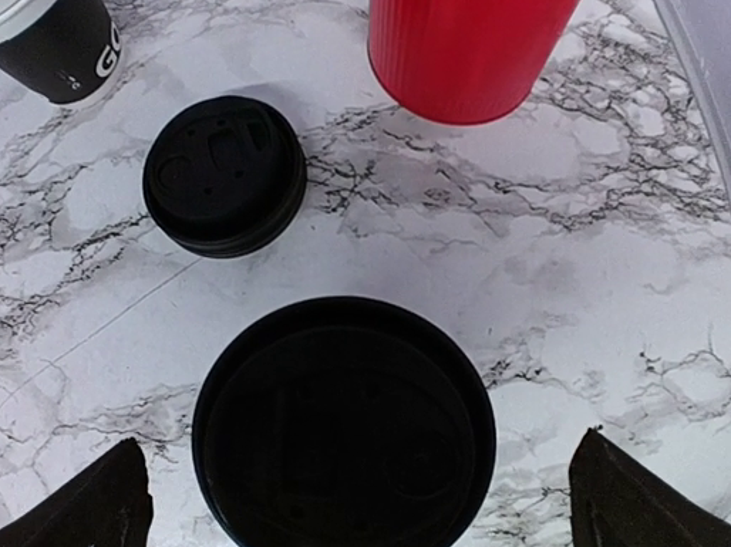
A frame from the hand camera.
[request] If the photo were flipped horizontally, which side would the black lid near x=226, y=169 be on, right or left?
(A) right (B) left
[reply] (A) right
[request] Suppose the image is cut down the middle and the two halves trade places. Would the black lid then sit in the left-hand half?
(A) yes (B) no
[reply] (B) no
